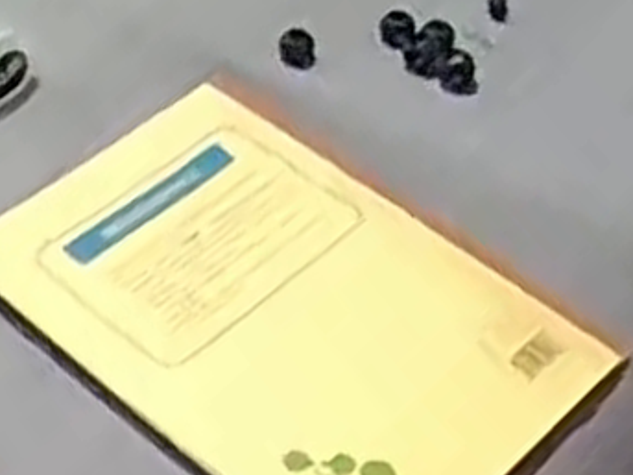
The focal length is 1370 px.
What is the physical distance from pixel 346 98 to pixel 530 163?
0.288ft

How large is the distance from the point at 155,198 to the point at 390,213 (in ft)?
0.300

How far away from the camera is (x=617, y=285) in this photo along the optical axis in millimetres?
513

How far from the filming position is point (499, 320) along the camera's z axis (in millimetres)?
499

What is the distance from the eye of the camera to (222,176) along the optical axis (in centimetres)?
54.6

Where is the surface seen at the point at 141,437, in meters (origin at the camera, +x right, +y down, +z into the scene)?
(-0.059, 0.067, 0.463)

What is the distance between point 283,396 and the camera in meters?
0.472

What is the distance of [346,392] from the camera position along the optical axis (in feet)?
1.551

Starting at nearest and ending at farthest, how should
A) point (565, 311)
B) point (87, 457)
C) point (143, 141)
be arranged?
point (87, 457)
point (565, 311)
point (143, 141)

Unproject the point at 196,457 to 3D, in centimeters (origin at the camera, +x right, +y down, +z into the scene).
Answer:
(-4.0, 7.3, 45.6)

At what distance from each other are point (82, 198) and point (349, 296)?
0.114 meters

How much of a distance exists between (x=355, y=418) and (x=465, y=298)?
6.9 cm

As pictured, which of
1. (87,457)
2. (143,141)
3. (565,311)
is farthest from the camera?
(143,141)

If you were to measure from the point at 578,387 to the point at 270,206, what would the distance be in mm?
134

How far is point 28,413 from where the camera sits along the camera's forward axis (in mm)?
469

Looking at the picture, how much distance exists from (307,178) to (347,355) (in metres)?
0.089

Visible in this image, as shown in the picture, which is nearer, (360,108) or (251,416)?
(251,416)

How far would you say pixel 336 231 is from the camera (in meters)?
0.523

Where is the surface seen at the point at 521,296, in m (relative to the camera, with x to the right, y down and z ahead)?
(0.074, 0.021, 0.507)

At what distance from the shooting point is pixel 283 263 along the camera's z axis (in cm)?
51.0

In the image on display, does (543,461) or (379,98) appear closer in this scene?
(543,461)

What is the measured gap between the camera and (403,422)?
1.521 feet
